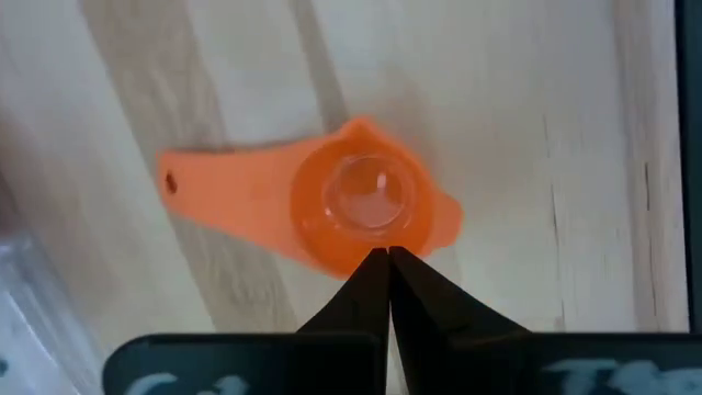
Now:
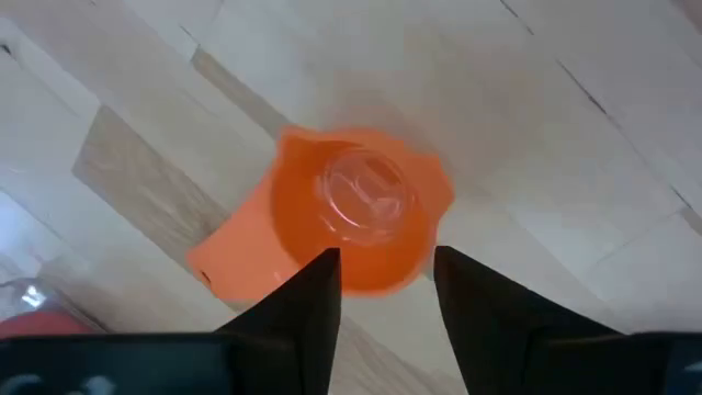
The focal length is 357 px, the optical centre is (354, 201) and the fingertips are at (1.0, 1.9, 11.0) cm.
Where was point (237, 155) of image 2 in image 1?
[276, 97]
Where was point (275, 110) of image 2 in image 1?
[339, 87]
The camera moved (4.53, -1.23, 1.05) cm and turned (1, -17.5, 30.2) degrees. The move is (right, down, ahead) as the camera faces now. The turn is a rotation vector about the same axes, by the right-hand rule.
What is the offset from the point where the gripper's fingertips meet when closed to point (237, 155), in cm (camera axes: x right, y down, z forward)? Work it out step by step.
In image 1: (276, 97)
Lens distortion: small
Corrected for the turn = (276, 97) rotated by (-1, 17.5, -30.2) degrees = (343, 131)
Parallax in x = 343 - 237 = 106 px
Pixels from centre = 343 - 354 = -11 px
Depth = (focal length * move right - pixels from centre * move ahead) / parallax = (357 * 4.53 - (-11) * 1.05) / 106 = (1617.21 - (-11.55)) / 106 = 1628.76 / 106 = 15.4 cm
Right of the camera = (x - centre x) * depth / focal length = (237 - 354) * 15.4 / 357 = -5.0 cm
Down from the camera = (y - centre y) * depth / focal length = (155 - 201) * 15.4 / 357 = -2.0 cm
Offset = (right, down, depth) - fingertips = (-5.0, -2.0, 15.4) - (1.0, 1.9, 11.0) = (-6.0, -3.9, 4.4) cm
Would the fingertips close on that exact spot? no
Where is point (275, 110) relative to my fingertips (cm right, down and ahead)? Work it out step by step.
In image 1: (339, 87)
Lens distortion: small
Corrected for the turn = (339, 87) rotated by (-1, 17.5, -30.2) degrees = (390, 87)
Parallax in x = 390 - 275 = 115 px
Pixels from centre = 390 - 354 = 36 px
Depth = (focal length * move right - pixels from centre * move ahead) / parallax = (357 * 4.53 - 36 * 1.05) / 115 = (1617.21 - 37.8) / 115 = 1579.41 / 115 = 13.7 cm
Right of the camera = (x - centre x) * depth / focal length = (275 - 354) * 13.7 / 357 = -3.0 cm
Down from the camera = (y - centre y) * depth / focal length = (110 - 201) * 13.7 / 357 = -3.5 cm
Offset = (right, down, depth) - fingertips = (-3.0, -3.5, 13.7) - (1.0, 1.9, 11.0) = (-4.0, -5.4, 2.7) cm
Would the fingertips close on that exact spot? no
